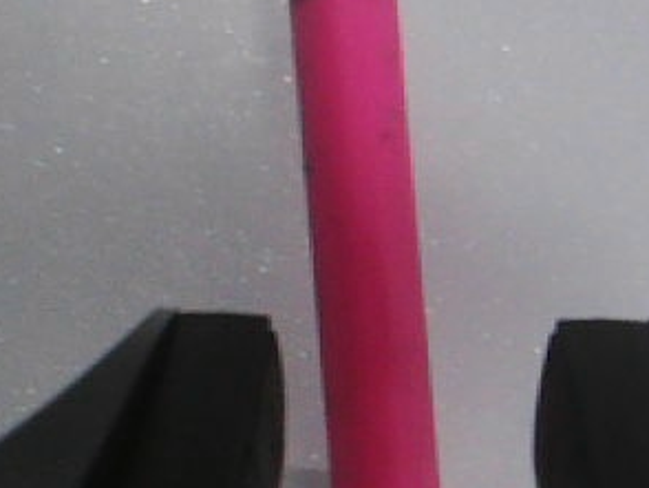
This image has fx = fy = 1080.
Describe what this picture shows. A long, bright pink strip runs from top to bottom over a grey speckled surface, with a blurry dark gripper finger on either side of its lower part.
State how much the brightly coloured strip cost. Can't tell from the photo.
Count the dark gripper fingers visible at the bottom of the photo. There are two dark gripper fingers.
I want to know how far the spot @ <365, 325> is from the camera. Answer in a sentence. The distance from the camera to the spot @ <365, 325> is 15.5 centimetres.
